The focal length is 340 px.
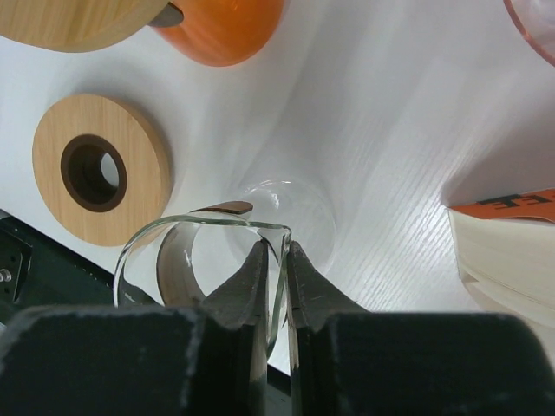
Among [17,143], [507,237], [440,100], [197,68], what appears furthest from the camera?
[17,143]

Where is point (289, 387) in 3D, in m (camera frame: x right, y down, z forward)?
(0.007, 0.157, 0.297)

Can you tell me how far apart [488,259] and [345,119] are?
0.12 metres

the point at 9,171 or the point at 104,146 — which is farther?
the point at 9,171

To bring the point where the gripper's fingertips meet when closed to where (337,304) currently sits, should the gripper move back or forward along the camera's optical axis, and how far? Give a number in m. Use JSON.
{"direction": "back", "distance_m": 0.070}

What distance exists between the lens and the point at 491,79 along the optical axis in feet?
0.67

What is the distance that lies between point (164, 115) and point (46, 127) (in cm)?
9.4

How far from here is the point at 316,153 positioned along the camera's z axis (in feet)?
0.79

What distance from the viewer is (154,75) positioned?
0.843ft

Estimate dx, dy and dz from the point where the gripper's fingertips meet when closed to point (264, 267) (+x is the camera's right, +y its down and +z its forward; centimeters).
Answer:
(-0.4, 0.2, -4.0)

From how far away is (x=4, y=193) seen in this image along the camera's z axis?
0.33 meters

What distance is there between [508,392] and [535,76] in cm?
23.4

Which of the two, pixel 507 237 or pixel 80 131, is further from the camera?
pixel 80 131

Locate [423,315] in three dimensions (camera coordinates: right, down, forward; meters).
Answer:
(0.014, 0.010, 0.033)

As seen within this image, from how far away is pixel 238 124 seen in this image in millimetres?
250

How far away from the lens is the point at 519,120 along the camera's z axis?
0.673 ft

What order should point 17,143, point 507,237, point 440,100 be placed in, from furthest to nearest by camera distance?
1. point 17,143
2. point 440,100
3. point 507,237

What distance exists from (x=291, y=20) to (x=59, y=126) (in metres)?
0.19

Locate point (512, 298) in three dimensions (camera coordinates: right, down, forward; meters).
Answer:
(0.123, 0.047, 0.178)

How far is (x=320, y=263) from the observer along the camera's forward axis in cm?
26.0

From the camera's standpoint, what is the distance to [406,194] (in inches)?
9.13

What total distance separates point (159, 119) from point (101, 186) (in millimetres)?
79

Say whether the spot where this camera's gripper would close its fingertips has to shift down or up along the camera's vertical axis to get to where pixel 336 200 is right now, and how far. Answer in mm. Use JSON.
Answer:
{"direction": "up", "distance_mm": 24}

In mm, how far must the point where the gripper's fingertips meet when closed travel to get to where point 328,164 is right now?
109

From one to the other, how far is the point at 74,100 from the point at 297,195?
0.18 metres

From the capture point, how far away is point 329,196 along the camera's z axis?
246mm

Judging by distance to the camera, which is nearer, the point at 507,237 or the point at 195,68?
the point at 507,237
